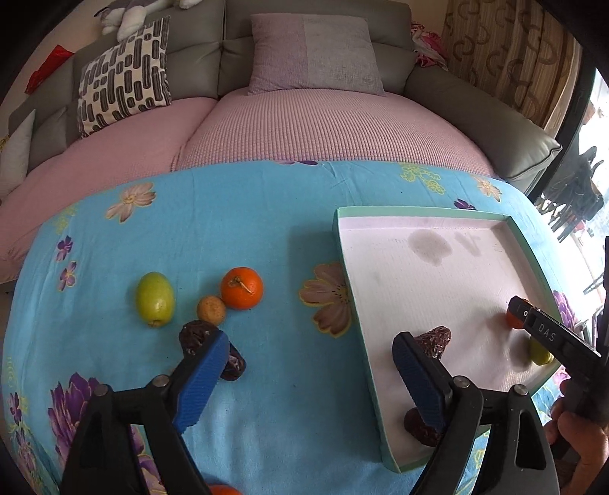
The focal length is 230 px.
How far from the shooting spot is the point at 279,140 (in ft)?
1.159

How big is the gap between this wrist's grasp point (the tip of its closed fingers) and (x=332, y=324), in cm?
6.3

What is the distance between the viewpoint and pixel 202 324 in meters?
0.152

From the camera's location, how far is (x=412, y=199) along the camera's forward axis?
11.17 inches

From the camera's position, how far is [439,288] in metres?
0.211

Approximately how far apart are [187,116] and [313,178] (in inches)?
19.60

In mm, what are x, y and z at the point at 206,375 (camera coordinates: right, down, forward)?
(-41, 43, 80)

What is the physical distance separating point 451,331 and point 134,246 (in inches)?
13.67

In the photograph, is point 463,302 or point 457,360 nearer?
point 457,360

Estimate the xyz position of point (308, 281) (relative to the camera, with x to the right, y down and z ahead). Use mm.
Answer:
(-1, 12, 210)

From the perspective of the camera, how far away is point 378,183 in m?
0.294

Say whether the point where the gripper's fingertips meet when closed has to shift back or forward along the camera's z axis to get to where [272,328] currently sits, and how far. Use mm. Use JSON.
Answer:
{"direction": "forward", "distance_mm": 54}

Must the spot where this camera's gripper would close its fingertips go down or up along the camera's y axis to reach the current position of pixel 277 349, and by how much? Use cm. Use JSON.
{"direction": "down", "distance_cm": 2.9}

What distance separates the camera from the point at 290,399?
15.3 cm

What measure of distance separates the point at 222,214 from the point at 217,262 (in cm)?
6.4

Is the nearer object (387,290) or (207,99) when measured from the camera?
(387,290)

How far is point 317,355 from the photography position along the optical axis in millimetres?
174

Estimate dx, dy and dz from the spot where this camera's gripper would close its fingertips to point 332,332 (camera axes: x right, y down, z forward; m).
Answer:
(0.020, 0.017, 0.055)

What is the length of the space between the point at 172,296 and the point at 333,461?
18.8 centimetres

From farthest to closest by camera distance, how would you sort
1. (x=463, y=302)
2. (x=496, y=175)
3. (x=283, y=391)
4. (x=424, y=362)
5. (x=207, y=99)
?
(x=207, y=99), (x=496, y=175), (x=463, y=302), (x=283, y=391), (x=424, y=362)

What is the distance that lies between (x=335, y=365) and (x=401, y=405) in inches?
2.53

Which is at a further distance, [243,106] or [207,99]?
[207,99]

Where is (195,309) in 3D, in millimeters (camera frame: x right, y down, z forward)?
(-100, 36, 187)

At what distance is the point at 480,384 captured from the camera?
156mm

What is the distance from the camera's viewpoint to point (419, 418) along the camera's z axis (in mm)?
130

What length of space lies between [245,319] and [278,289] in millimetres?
39

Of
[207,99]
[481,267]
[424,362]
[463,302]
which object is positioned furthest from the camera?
[207,99]
